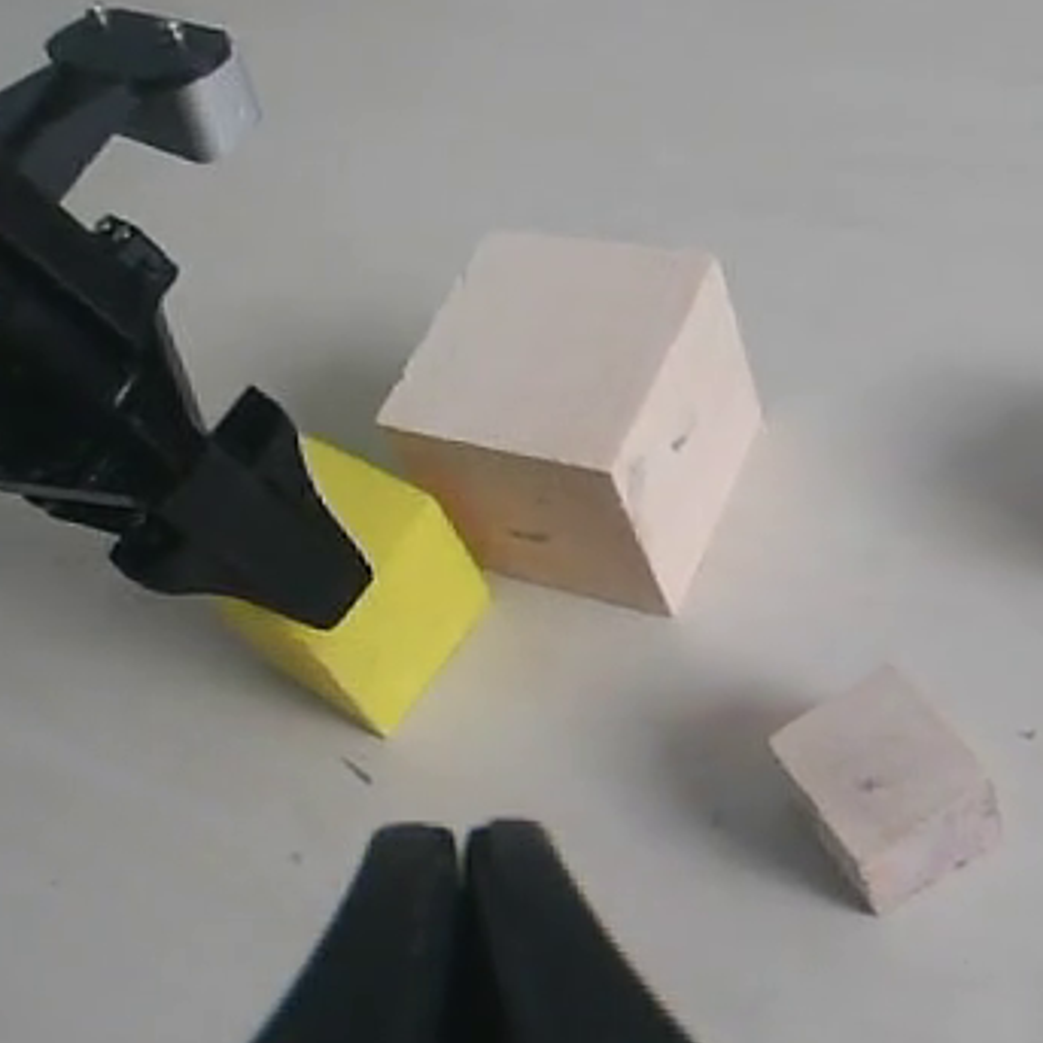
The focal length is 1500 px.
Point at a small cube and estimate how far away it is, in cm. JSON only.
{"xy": [579, 412], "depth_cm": 42.0}
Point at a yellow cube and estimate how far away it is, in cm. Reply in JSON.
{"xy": [424, 606], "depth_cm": 46.9}
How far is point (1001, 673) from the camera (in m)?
0.420
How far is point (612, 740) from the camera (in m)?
0.452
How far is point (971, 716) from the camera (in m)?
0.417
